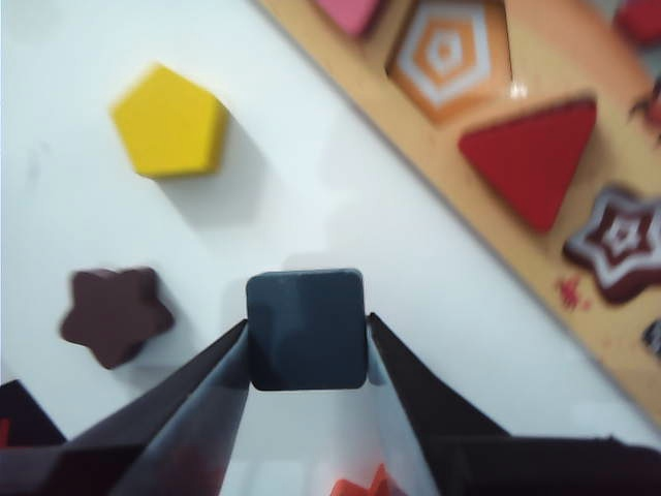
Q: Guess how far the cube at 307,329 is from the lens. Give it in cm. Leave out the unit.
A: 12.1
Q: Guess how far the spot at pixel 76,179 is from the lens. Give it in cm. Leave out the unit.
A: 15.8
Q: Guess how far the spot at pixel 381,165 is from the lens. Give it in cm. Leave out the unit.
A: 14.9
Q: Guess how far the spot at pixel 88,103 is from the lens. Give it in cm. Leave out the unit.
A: 15.6
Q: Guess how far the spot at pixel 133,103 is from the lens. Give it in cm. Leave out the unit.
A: 14.4
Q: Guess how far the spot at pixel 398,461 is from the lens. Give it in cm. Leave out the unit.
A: 8.1
